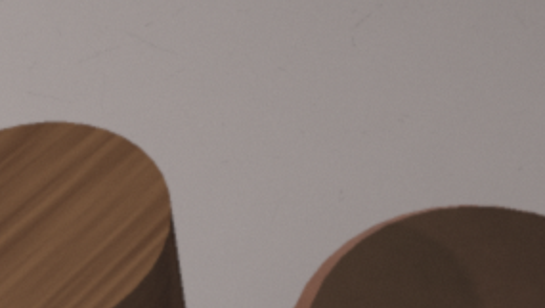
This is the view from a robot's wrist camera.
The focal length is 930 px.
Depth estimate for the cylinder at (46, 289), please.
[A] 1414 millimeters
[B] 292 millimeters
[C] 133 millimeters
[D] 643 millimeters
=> C
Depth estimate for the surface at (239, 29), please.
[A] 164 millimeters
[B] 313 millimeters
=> B
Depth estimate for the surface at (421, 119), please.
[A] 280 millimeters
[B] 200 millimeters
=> A
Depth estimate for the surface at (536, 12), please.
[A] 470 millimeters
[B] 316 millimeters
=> B
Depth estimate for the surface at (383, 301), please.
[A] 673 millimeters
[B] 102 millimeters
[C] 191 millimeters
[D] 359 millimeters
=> C
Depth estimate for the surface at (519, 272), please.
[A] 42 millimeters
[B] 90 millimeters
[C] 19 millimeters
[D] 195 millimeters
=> D
